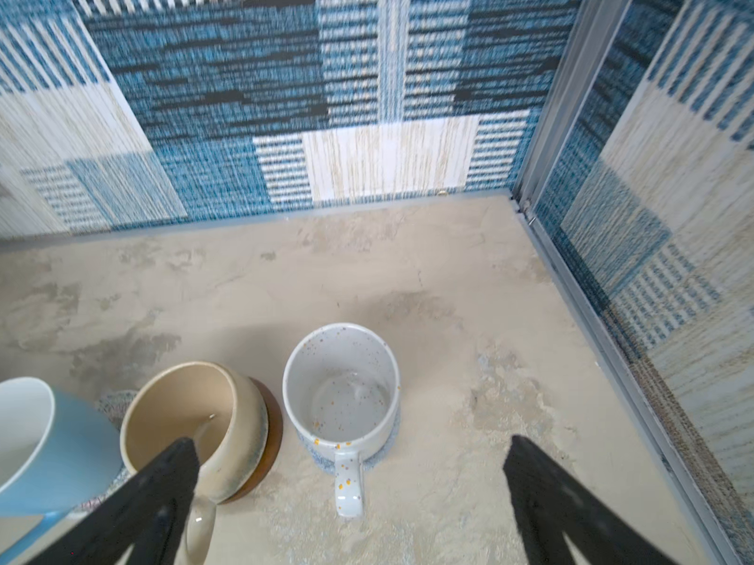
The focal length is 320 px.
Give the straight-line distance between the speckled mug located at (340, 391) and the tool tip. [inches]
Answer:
About 9.3 inches
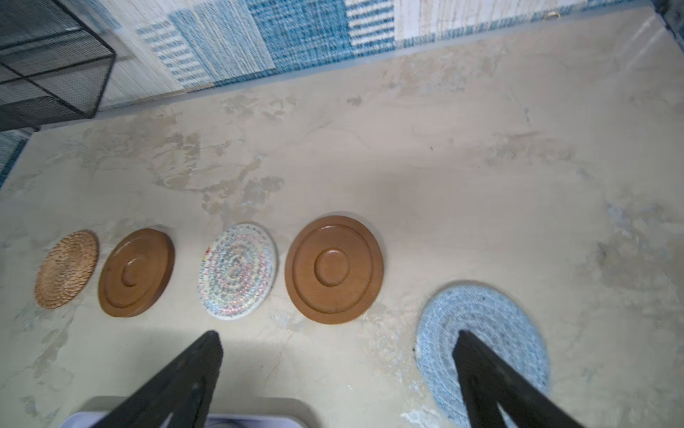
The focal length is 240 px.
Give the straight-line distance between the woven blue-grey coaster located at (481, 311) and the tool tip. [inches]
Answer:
About 7.3 inches
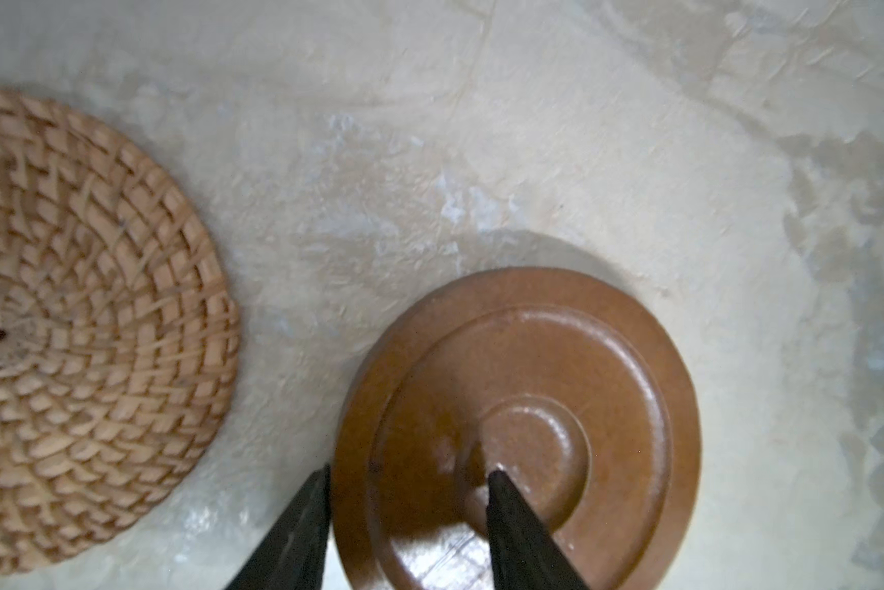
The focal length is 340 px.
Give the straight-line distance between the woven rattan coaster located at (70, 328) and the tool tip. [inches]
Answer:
About 3.6 inches
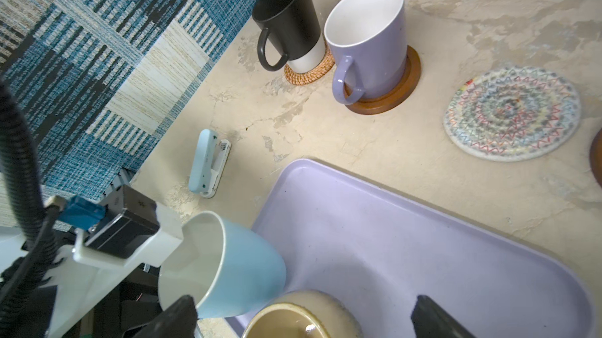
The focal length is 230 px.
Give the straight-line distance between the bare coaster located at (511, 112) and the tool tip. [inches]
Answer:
About 10.8 inches
